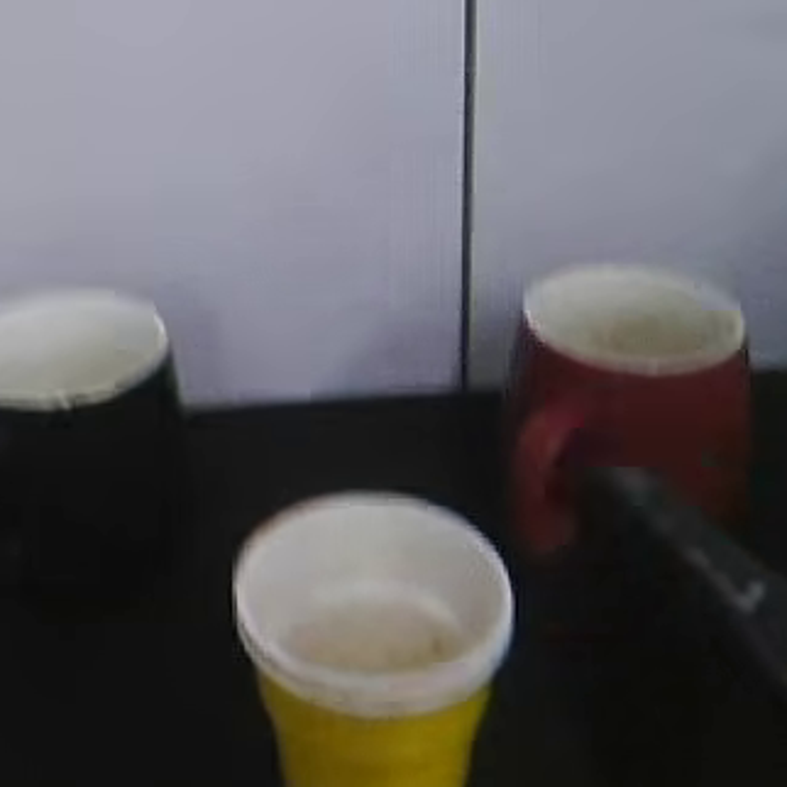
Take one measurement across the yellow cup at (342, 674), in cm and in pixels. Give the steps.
Physical span ~ 5.8 cm
Endpoints: (255, 674), (494, 674)
Apparent span = 494 - 255 = 239 px
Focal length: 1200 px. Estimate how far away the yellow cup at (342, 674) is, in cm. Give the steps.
Distance from the camera = focal length * physical span / apparent span = 1200 * 5.8 / 239 = 29.1 cm
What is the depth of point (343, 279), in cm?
55.1
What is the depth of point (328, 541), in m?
0.332
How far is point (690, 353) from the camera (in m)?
0.464
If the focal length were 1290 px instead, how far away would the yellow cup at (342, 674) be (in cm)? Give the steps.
Distance from the camera = focal length * physical span / apparent span = 1290 * 5.8 / 239 = 31.3 cm
